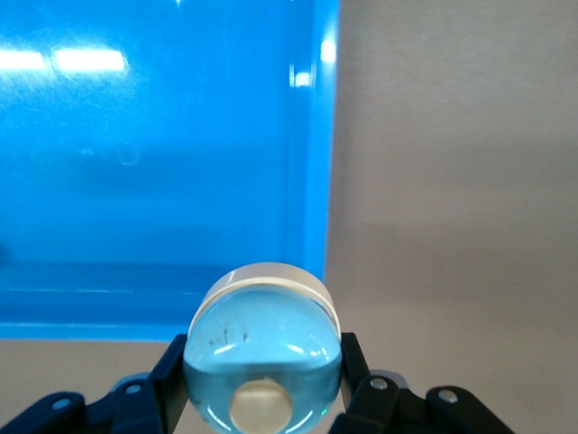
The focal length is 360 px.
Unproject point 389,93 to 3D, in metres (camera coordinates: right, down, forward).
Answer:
(0.068, -0.084, 0.243)

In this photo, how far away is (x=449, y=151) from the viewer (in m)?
0.255

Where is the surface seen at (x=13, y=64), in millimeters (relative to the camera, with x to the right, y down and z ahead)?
(-180, -100, 233)

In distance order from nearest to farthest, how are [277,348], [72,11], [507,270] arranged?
1. [277,348]
2. [72,11]
3. [507,270]

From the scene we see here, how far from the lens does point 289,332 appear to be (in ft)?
0.386

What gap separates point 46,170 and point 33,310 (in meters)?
0.105

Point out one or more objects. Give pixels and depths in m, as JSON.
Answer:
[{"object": "light-blue bell", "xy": [263, 356], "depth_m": 0.114}]

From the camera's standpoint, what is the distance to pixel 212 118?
0.242 meters

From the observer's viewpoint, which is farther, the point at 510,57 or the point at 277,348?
the point at 510,57

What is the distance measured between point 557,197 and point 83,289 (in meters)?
0.366

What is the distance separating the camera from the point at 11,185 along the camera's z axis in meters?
0.255

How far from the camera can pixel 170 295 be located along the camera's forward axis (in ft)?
0.900

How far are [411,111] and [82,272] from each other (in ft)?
0.889

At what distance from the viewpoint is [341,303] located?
0.946ft

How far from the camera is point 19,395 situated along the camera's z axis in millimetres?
310

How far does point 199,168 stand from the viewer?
0.827 ft

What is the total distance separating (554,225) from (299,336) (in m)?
0.255

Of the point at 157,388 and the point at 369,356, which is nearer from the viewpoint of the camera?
the point at 157,388
